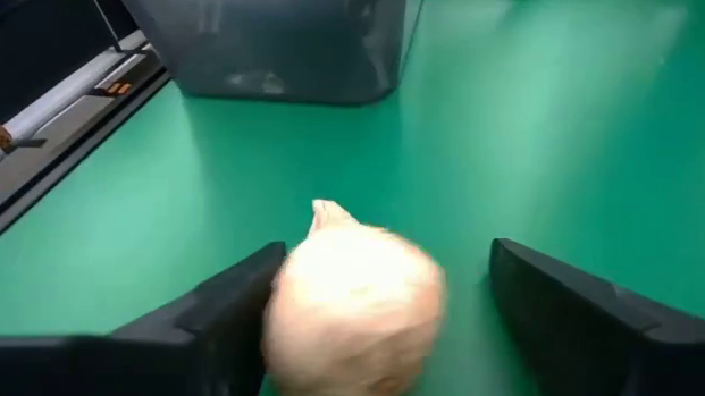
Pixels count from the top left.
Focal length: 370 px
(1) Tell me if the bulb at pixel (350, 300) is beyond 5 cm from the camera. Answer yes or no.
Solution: Yes
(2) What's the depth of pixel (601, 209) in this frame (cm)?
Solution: 13.0
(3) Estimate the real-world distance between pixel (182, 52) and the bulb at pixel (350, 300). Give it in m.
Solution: 0.161
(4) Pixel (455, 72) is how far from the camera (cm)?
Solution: 19.8
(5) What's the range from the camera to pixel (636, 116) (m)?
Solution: 0.161
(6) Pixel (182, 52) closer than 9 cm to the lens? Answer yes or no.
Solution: No
